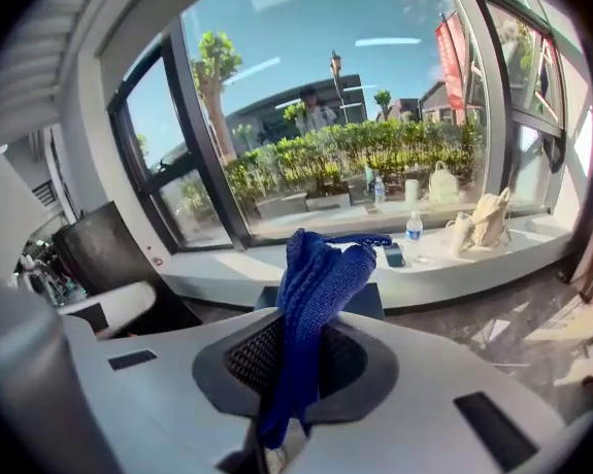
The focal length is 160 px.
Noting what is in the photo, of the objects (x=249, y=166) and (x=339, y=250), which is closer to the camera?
(x=339, y=250)

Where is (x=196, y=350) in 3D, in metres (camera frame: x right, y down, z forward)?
(-0.042, 0.047, 0.050)

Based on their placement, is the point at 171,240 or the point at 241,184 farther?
the point at 171,240

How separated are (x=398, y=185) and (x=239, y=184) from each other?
98.8 centimetres

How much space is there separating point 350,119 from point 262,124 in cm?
46.7

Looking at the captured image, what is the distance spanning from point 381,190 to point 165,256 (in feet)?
6.22

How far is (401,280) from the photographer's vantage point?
61.5 cm

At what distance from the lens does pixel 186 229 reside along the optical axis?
1307 mm

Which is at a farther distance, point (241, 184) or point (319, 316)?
point (241, 184)

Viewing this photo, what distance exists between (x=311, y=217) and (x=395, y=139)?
0.67 meters

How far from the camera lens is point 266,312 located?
9.7 cm

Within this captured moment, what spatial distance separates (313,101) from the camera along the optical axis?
632mm

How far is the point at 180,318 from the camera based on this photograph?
0.91m

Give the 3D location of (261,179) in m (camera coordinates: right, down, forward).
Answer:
(-0.216, -0.351, 0.914)

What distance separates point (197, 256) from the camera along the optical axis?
1183 millimetres

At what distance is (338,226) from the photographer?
934 millimetres

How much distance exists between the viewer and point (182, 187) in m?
1.04

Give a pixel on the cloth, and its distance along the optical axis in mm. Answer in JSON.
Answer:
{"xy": [315, 284], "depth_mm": 95}
